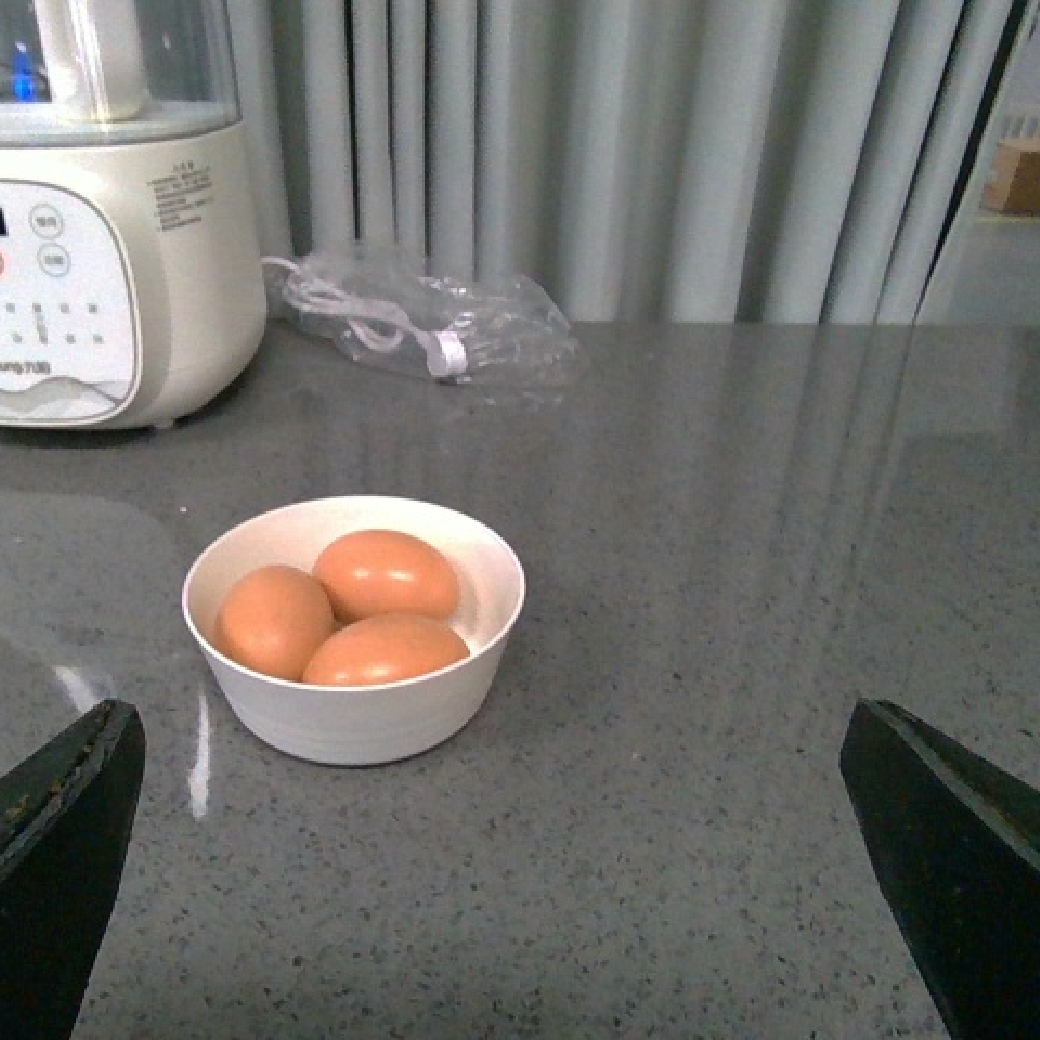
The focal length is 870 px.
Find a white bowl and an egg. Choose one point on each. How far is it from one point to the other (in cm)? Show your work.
White bowl: at (397, 720), depth ≈ 27.1 cm
Egg: at (388, 648), depth ≈ 27.8 cm
Gap across the image ≈ 2.2 cm
Depth gap = 27.8 − 27.1 = 0.7 cm
Straight-line distance = √(gap across the image² + depth gap²) = √(2.2² + 0.7²) = 2.3 cm
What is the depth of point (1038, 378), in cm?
60.0
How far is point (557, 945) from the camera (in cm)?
23.4
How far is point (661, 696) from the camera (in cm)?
32.0
